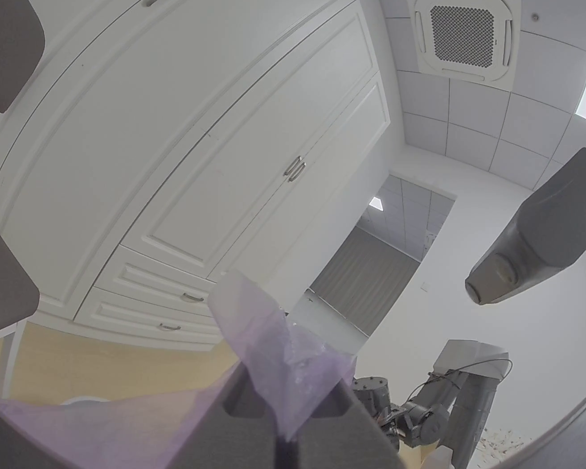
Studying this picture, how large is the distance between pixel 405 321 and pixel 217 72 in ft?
8.447

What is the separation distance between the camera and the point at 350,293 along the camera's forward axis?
6355 millimetres

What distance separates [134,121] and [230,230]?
529 mm

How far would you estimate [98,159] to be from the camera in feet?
1.502

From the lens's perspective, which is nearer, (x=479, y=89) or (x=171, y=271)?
(x=171, y=271)

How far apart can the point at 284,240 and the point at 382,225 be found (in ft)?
18.434

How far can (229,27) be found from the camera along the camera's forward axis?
48.9 cm

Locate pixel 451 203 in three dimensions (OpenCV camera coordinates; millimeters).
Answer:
(2566, -442, 3288)

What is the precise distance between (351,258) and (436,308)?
181.65 inches

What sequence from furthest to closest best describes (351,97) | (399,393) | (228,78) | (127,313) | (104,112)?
(399,393)
(351,97)
(127,313)
(228,78)
(104,112)

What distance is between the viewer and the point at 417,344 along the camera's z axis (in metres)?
2.081

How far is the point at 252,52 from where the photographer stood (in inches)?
22.69

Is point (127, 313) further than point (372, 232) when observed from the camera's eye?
No

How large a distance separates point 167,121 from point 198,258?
0.514 m

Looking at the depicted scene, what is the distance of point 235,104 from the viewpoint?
0.640 m

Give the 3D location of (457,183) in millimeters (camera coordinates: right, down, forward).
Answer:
(2004, -579, 2407)

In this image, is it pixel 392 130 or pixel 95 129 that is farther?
pixel 392 130

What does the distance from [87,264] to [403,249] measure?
7155 mm

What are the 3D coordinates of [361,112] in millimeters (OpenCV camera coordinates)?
(361, -622, 1070)

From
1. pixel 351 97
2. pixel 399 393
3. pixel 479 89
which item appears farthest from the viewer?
pixel 399 393

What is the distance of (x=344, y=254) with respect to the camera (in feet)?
22.774

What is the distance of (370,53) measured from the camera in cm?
89.3

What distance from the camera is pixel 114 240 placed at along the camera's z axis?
23.25 inches
